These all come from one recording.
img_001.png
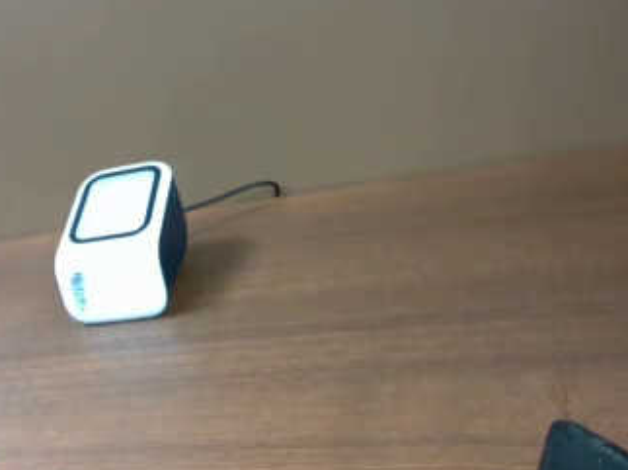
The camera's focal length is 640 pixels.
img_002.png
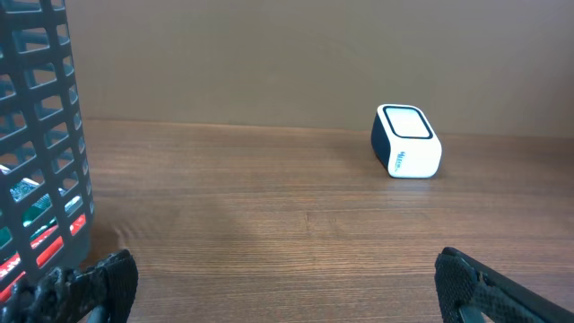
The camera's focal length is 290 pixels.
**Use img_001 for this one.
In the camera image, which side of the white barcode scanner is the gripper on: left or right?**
right

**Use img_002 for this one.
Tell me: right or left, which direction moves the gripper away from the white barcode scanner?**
left

